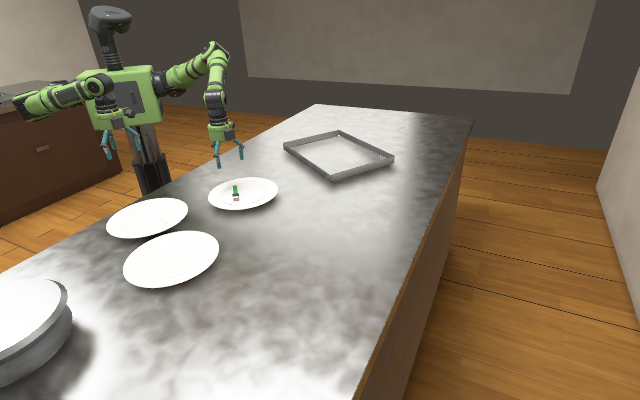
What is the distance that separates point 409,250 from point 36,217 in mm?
3454

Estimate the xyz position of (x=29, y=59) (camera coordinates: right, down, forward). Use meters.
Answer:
(-3.722, -1.800, 4.660)

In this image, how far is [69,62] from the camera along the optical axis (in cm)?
508.4

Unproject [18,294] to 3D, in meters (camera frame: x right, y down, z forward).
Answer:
(-0.676, 0.212, 0.816)

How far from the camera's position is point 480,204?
3034mm

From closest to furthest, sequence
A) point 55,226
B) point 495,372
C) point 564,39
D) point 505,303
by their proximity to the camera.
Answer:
point 495,372 < point 505,303 < point 55,226 < point 564,39

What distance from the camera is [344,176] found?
1.464 metres

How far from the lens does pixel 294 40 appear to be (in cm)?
770.0

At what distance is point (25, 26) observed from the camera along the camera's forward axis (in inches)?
179.48

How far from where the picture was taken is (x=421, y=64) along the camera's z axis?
22.246 ft

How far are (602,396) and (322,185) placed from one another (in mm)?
1525

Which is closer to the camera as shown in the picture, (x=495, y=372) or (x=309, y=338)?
(x=309, y=338)

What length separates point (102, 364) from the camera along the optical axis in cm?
75.1

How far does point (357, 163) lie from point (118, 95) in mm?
1034

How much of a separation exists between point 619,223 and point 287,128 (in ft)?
7.621

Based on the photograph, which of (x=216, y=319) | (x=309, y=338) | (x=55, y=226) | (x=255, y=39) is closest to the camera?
(x=309, y=338)

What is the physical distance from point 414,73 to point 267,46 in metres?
3.322

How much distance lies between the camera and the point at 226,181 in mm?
1454

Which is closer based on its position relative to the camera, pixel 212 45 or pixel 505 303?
pixel 212 45

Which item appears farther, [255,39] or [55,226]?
[255,39]

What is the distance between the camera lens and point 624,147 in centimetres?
267.9

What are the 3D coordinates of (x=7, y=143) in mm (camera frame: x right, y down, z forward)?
(-2542, -460, 2958)

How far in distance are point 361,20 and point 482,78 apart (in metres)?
2.483
